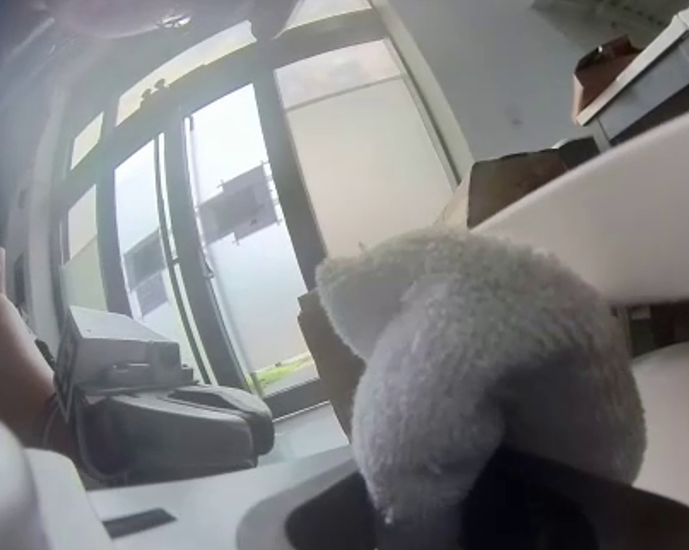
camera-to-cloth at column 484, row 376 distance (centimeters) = 5.3
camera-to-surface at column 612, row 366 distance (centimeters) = 4.3
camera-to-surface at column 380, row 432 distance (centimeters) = 6.3
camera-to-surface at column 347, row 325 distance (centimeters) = 8.1
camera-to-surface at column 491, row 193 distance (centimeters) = 51.6
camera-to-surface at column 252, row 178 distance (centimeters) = 176.1
